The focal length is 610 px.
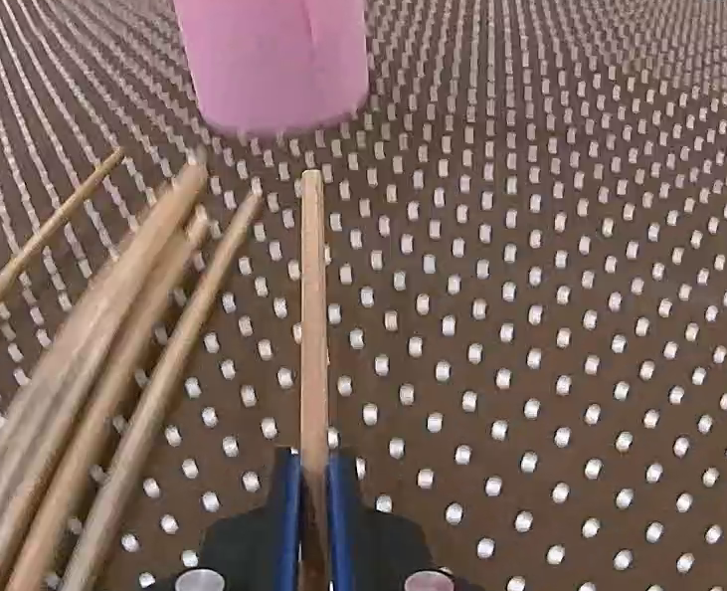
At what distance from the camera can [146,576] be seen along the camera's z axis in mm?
131

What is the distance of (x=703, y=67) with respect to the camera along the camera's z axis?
28.3cm

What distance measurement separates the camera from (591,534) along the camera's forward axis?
13.6 centimetres

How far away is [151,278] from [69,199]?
6.7 cm

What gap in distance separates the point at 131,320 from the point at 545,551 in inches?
5.44

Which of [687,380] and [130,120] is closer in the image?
[687,380]

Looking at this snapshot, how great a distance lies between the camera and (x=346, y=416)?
16.1 centimetres

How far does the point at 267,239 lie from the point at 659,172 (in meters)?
0.156

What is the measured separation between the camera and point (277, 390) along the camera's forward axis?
0.549 feet

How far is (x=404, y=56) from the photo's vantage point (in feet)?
0.952

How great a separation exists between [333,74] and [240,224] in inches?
3.13

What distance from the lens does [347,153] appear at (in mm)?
239

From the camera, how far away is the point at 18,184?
0.243 m

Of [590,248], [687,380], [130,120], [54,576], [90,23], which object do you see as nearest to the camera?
[54,576]

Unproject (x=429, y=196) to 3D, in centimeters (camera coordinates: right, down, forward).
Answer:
(2.4, -3.6, 22.0)

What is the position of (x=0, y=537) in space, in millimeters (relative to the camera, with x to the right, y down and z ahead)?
(-95, 64, 132)

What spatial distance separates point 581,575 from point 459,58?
0.800 ft

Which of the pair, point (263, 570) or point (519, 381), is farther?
point (519, 381)

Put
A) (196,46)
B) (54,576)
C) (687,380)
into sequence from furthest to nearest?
(196,46) > (687,380) > (54,576)

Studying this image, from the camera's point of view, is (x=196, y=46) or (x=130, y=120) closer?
(x=196, y=46)

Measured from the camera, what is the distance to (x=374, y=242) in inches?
8.04

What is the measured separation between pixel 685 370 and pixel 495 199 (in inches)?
3.57

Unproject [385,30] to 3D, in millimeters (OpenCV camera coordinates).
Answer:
(14, -146, 318)
